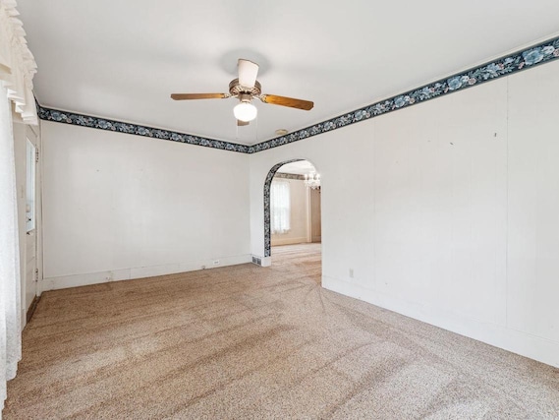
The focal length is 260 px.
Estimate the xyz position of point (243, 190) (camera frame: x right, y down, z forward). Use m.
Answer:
(-0.80, -0.43, 5.71)

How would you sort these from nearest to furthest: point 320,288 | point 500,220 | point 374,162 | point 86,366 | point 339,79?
1. point 86,366
2. point 500,220
3. point 339,79
4. point 374,162
5. point 320,288

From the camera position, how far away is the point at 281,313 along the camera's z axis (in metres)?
3.09

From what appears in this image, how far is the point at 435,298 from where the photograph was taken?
2.86 metres

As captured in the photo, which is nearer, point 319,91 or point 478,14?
point 478,14

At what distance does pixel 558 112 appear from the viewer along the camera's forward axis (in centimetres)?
213

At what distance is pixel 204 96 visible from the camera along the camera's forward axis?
2.41 metres

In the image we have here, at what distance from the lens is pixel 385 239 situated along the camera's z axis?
331cm

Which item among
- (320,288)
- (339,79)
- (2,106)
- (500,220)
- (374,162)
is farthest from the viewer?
(320,288)

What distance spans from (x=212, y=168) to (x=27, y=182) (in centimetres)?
276

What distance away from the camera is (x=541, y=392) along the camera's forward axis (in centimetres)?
181

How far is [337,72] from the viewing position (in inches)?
106

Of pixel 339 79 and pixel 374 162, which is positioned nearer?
pixel 339 79

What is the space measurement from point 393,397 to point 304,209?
7.82 m

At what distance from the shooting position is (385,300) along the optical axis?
3305 mm

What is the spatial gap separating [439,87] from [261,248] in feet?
13.2

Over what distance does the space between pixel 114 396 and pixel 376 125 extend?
3.67 meters

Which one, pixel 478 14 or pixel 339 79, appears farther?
pixel 339 79

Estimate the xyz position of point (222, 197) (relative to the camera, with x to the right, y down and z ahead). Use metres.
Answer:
(-1.18, -0.26, 5.42)

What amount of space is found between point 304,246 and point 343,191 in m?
4.77

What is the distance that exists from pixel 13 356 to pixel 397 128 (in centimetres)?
407

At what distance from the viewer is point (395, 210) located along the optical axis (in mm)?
3199

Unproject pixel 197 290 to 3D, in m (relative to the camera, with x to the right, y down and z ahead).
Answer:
(-1.21, 1.20, 3.89)
